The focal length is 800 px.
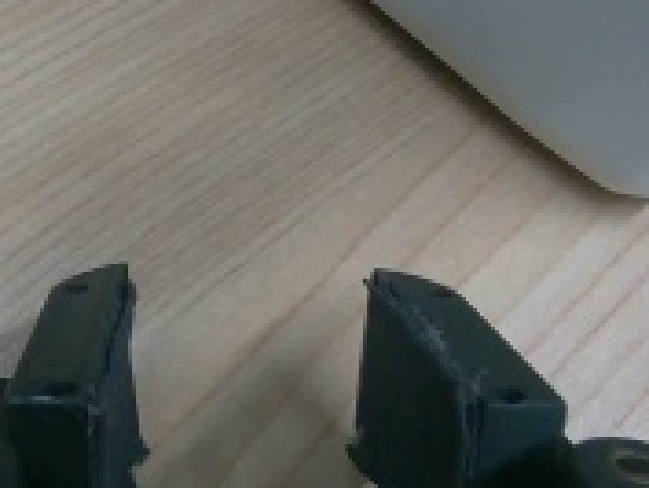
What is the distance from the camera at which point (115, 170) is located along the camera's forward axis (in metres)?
0.124

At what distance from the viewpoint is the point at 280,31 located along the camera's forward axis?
148 millimetres

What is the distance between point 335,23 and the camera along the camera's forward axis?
152 mm

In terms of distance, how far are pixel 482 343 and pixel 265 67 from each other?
0.255 feet

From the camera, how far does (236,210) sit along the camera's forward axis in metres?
0.126

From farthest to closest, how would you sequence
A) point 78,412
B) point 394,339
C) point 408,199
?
point 408,199 > point 394,339 > point 78,412

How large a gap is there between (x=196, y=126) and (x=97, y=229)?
2.6cm

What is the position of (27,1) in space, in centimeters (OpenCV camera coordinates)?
(-5.2, -4.3, 13.7)

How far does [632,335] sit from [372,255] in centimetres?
4.2

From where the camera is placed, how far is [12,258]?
11.2cm

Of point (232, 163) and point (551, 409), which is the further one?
point (232, 163)

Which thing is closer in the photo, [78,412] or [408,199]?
[78,412]

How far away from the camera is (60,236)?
116mm

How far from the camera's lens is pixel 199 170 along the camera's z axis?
0.420 feet

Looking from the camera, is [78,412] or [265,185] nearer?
[78,412]

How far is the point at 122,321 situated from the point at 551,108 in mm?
81

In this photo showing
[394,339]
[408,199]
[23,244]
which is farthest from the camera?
[408,199]

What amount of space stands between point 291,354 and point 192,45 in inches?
2.34

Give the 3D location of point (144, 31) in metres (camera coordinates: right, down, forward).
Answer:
(-0.032, -0.038, 0.140)

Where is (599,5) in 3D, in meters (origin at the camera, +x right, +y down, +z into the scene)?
(0.037, -0.032, 0.121)

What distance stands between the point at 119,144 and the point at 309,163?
3.1 cm

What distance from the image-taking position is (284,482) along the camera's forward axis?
0.349 ft

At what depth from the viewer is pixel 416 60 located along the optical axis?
152 millimetres
